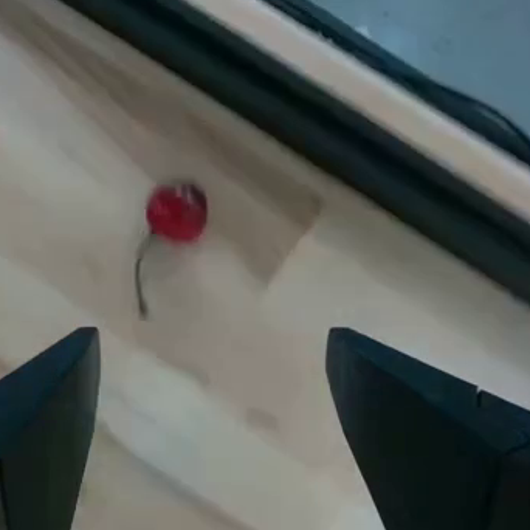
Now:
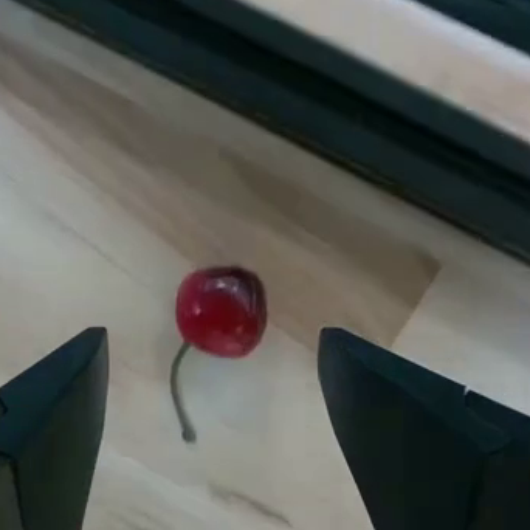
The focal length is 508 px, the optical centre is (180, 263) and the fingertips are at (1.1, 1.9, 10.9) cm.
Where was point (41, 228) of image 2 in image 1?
[54, 151]
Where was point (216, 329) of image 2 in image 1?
[174, 218]
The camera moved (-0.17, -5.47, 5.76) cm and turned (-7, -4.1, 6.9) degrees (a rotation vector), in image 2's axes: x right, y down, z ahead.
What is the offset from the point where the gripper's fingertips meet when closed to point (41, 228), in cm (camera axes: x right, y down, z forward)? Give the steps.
Same point in image 1: (54, 151)
Lens distortion: small
Corrected for the turn = (54, 151) rotated by (7, 4.1, -6.9) degrees = (72, 101)
Disparity in y = 101 - 228 = -127 px
Pixels from centre = 101 - 263 = -162 px
Depth = (focal length * move down - pixels from centre * move ahead) / disparity = (508 * (-5.47) - (-162) * 5.76) / (-127) = (-2778.76 - (-933.12)) / (-127) = -1845.64 / (-127) = 14.5 cm
Right of the camera = (x - centre x) * depth / focal length = (41 - 180) * 14.5 / 508 = -4.0 cm
Down from the camera = (y - centre y) * depth / focal length = (228 - 263) * 14.5 / 508 = -1.0 cm
Offset = (right, down, depth) - fingertips = (-4.0, -1.0, 14.5) - (1.1, 1.9, 10.9) = (-5.1, -2.9, 3.6) cm
If I closed now, would that point be between the fingertips? no
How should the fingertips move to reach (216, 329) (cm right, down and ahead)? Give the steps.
Same point in image 1: (174, 218)
Lens distortion: small
Corrected for the turn = (174, 218) rotated by (7, 4.1, -6.9) degrees = (201, 153)
Disparity in y = 153 - 329 = -176 px
Pixels from centre = 153 - 263 = -110 px
Depth = (focal length * move down - pixels from centre * move ahead) / disparity = (508 * (-5.47) - (-110) * 5.76) / (-176) = (-2778.76 - (-633.6)) / (-176) = -2145.16 / (-176) = 12.2 cm
Right of the camera = (x - centre x) * depth / focal length = (216 - 180) * 12.2 / 508 = 0.9 cm
Down from the camera = (y - centre y) * depth / focal length = (329 - 263) * 12.2 / 508 = 1.6 cm
Offset = (right, down, depth) - fingertips = (0.9, 1.6, 12.2) - (1.1, 1.9, 10.9) = (-0.2, -0.3, 1.3) cm
If I closed now, would that point be between the fingertips? maybe
